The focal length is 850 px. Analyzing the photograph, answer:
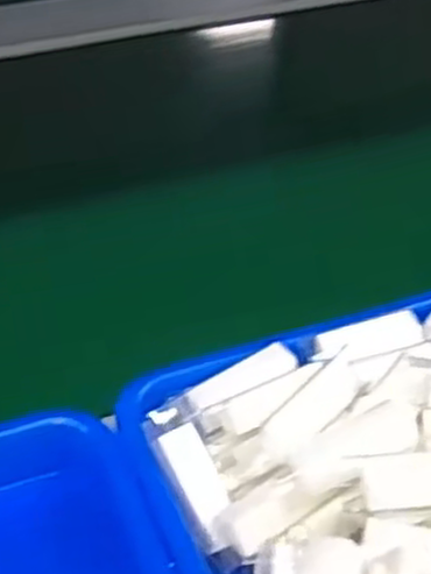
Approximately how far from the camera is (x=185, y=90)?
59.78 inches

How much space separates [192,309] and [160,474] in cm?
128.3

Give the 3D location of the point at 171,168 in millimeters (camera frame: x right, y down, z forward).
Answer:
(-82, -219, 1555)

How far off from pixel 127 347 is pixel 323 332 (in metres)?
1.20

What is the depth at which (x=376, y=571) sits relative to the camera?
31.5cm

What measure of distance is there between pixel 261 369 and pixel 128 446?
76mm

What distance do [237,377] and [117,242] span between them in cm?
112.5

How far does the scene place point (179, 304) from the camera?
1633 millimetres

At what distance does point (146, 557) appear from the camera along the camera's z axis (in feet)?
1.16

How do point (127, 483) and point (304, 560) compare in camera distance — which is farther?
point (127, 483)

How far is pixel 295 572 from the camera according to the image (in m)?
0.32

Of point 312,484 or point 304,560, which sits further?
point 312,484

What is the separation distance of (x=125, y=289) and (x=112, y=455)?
3.869 ft

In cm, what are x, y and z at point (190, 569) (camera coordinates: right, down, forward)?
(-1.1, 11.5, 34.8)

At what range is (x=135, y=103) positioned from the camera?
4.683 feet

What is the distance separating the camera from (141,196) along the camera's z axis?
1.51 meters

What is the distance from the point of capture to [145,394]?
0.41 meters

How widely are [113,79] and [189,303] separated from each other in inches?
18.74

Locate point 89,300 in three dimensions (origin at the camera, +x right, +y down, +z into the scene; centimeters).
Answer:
(-22.9, 2.5, 151.8)

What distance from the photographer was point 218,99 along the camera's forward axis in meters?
1.54
